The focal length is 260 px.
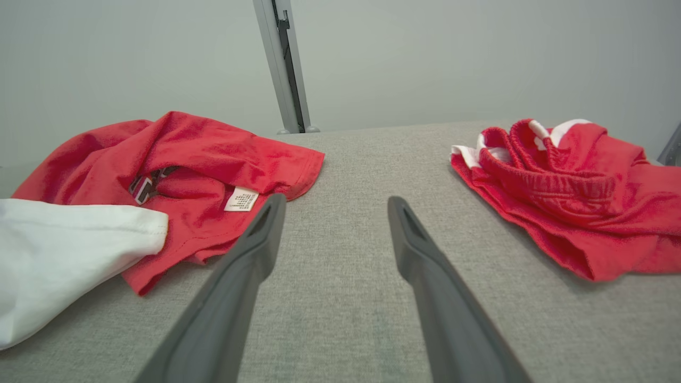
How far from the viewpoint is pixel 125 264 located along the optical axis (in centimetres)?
16.5

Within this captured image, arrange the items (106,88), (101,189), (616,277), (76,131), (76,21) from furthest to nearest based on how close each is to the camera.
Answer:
(76,131) → (106,88) → (76,21) → (101,189) → (616,277)

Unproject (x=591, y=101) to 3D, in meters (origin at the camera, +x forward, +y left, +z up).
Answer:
(0.582, -0.596, 0.204)

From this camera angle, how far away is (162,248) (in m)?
0.18

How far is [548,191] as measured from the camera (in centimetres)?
16.1

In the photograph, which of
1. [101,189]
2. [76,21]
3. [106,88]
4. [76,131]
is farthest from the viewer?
[76,131]

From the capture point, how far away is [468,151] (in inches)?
9.24

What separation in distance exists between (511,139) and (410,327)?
7.11 inches

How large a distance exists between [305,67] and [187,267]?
524 millimetres

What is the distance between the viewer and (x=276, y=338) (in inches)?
5.53

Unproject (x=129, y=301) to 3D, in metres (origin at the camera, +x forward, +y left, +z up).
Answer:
(0.165, 0.138, -0.074)

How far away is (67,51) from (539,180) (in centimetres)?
92.7

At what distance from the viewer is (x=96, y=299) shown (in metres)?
0.17

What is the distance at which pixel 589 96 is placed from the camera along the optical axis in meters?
0.58

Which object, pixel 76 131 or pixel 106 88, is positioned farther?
pixel 76 131

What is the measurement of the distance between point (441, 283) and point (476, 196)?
0.573 feet

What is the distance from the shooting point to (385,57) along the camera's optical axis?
22.16 inches

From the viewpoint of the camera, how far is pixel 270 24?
0.54 metres

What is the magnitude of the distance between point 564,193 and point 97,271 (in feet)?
0.96

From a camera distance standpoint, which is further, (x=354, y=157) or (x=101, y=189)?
(x=354, y=157)

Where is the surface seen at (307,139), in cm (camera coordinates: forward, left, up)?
(35.5, 4.2, 6.7)

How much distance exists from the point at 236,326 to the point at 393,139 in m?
0.29
